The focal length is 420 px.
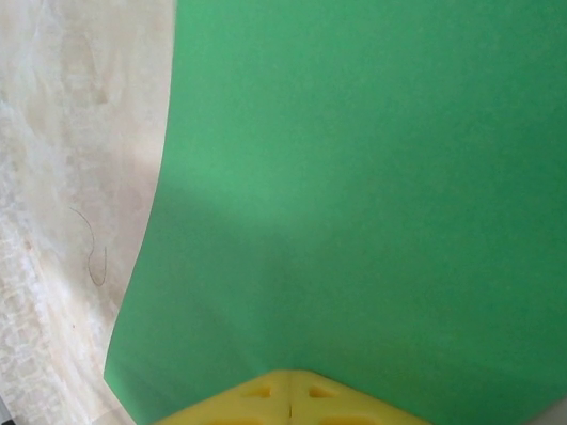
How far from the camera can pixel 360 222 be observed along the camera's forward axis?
0.073 metres

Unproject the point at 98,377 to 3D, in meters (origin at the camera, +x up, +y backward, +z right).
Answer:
(-0.078, -0.194, -0.087)

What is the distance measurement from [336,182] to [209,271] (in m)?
0.049

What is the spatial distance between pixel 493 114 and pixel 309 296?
0.048 metres

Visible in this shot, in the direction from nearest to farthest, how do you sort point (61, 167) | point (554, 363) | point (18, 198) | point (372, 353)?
point (554, 363), point (372, 353), point (61, 167), point (18, 198)

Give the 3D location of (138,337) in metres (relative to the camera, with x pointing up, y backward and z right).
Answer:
(-0.046, -0.151, -0.053)

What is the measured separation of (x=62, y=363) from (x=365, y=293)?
0.736 ft

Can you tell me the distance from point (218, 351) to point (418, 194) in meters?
0.075

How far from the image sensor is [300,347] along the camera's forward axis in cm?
9.0

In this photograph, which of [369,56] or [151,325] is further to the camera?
[151,325]

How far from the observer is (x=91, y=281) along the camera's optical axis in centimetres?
17.3

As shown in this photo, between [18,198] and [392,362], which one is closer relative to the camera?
[392,362]

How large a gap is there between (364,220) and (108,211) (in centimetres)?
10.6

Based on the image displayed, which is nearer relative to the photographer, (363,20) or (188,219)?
(363,20)

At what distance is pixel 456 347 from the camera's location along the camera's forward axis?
0.210 ft

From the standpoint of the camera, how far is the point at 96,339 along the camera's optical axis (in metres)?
0.184

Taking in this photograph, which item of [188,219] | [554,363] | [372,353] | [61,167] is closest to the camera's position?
[554,363]

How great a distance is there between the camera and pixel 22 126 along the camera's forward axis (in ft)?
0.642

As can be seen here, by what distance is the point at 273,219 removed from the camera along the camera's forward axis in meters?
0.088

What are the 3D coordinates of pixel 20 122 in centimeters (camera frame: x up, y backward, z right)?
(4.2, -19.7, -12.2)

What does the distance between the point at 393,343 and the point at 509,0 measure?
0.054 m

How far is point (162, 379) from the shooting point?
0.470 feet

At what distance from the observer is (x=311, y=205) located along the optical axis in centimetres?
8.0
